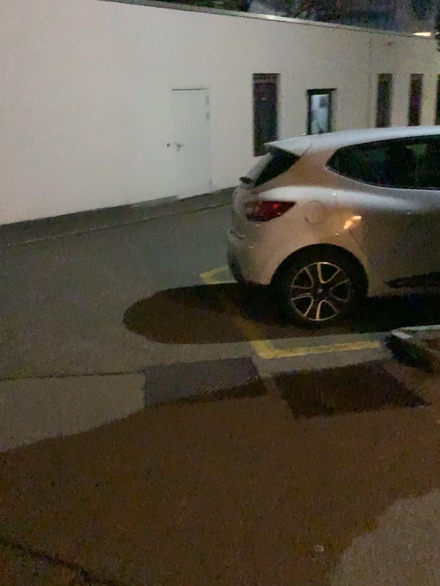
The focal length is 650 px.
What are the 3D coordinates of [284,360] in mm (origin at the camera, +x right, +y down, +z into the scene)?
(413, 434, 4119)

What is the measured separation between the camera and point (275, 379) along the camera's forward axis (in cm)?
384

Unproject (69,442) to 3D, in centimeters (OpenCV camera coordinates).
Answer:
(-76, 75, 321)

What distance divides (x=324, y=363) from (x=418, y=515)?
168 cm

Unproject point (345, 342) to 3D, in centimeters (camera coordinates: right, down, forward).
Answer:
(86, 34, 441)

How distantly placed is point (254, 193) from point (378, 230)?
94 cm

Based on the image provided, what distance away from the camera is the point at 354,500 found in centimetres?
254

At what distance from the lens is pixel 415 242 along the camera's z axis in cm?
470

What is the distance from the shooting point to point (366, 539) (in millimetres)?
2293

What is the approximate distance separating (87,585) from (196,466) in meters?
0.84

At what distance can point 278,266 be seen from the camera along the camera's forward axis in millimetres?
4668

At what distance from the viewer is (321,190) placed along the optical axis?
469cm

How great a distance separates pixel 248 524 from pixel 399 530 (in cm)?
56

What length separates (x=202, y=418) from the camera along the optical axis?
340 centimetres

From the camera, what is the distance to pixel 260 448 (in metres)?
3.02

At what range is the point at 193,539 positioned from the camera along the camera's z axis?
7.74ft

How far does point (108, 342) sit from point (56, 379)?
69 cm
